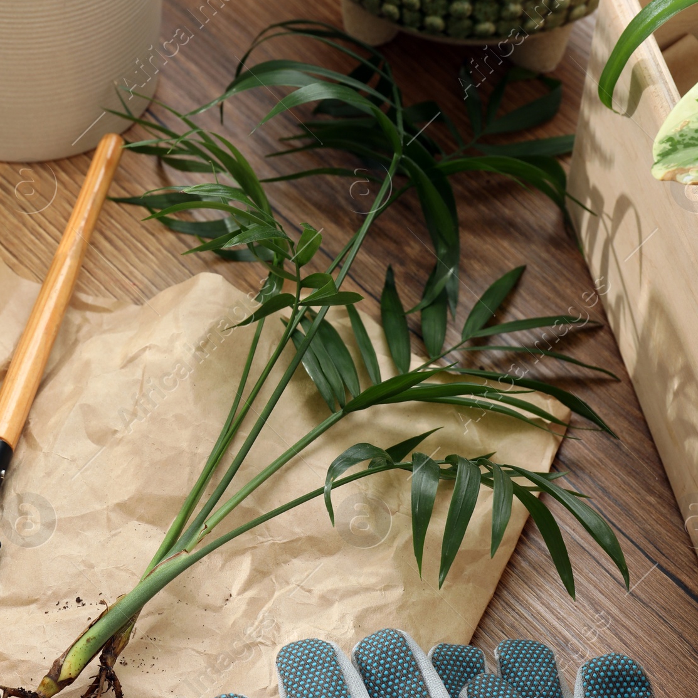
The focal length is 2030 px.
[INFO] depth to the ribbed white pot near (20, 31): 74 cm
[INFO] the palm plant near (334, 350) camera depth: 72 cm
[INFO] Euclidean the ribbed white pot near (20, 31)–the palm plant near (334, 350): 16 cm
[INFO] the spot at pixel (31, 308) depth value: 75 cm
